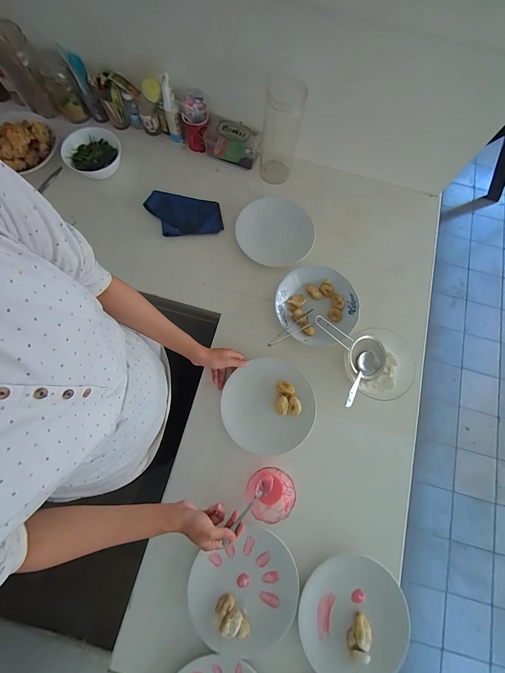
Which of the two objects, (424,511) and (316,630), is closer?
(316,630)

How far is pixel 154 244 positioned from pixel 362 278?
0.54 meters

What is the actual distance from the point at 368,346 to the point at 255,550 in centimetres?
49.1

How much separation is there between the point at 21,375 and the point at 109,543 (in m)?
0.32

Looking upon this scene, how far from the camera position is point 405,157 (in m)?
0.71

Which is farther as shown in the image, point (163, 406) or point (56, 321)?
point (163, 406)

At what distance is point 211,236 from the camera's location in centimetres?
69.1

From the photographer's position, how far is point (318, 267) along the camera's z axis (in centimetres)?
65.0

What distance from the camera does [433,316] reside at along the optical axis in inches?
57.13

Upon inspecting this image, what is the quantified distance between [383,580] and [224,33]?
113.3 centimetres

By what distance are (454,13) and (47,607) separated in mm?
1956

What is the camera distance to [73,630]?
102.8cm

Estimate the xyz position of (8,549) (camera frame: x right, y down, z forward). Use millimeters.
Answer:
(-259, 226, 286)

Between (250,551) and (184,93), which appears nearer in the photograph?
(250,551)

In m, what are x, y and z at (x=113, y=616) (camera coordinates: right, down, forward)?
(-0.528, 1.065, 1.021)

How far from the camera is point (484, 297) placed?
1.52 meters

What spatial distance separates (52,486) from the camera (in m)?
0.25

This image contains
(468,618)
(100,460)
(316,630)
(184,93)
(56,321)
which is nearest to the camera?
(56,321)

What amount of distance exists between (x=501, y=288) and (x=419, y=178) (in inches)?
50.88

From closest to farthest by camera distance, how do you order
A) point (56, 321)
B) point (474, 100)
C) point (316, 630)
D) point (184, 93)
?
point (56, 321) < point (316, 630) < point (474, 100) < point (184, 93)

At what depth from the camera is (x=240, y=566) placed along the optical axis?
20.56 inches

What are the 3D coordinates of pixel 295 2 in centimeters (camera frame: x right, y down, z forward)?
(7.4, -57.4, 46.2)

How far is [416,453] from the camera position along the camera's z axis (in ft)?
4.49
